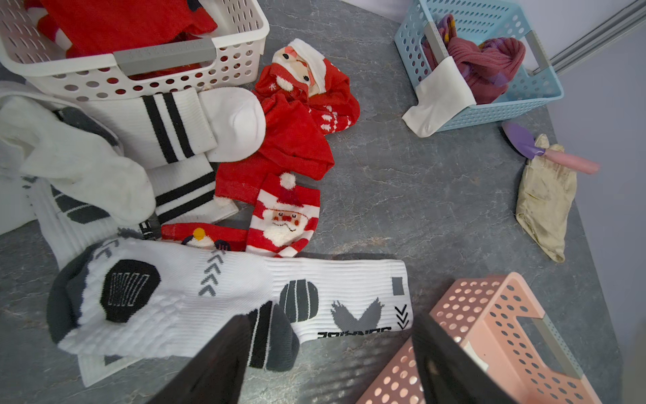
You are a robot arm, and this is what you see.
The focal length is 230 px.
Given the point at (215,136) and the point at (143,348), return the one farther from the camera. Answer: The point at (215,136)
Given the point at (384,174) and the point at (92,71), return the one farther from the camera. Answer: The point at (384,174)
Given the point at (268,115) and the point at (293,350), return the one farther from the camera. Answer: The point at (268,115)
